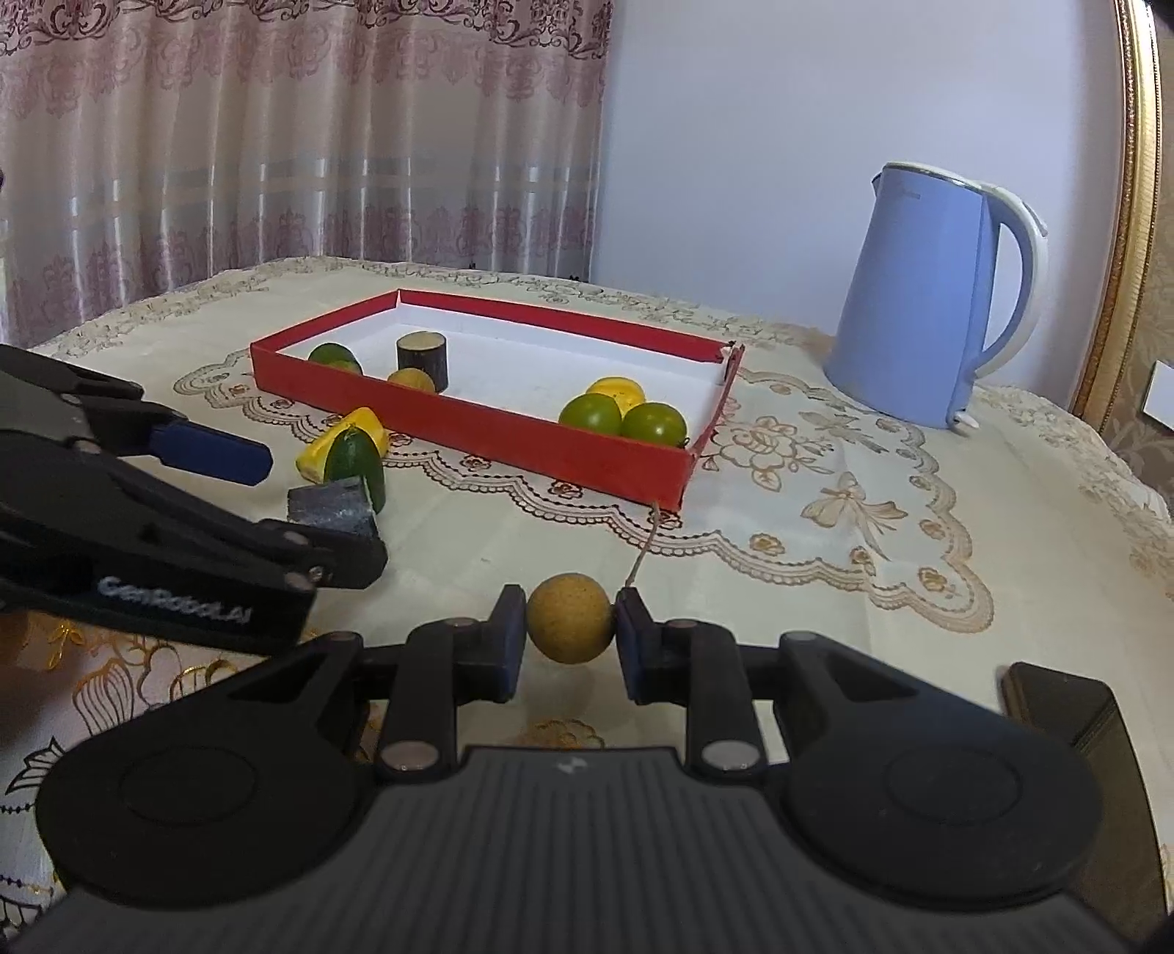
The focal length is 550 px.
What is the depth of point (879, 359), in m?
0.430
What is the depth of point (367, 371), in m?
0.390
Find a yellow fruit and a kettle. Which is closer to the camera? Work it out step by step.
Yellow fruit: pixel (569, 610), depth ≈ 13.1 cm
Kettle: pixel (910, 356), depth ≈ 40.8 cm
Compare the depths: 13.1 < 40.8
Closer: yellow fruit
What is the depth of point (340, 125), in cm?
89.0
